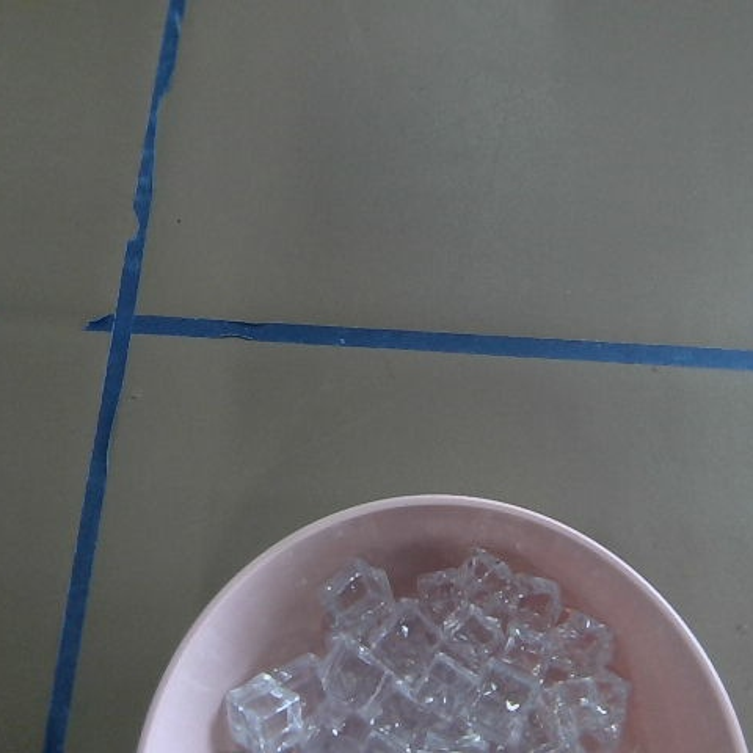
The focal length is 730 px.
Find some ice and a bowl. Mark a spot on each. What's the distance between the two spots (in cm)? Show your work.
Ice: at (262, 709), depth ≈ 28.9 cm
Bowl: at (262, 620), depth ≈ 28.2 cm
Difference across the image ≈ 3.8 cm
Depth difference = 28.9 − 28.2 = 0.7 cm
Distance = √(difference across the image² + depth difference²) = √(3.8² + 0.7²) = 3.9 cm
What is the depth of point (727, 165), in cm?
37.6
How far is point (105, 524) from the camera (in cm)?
35.2
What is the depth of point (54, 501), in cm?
35.6
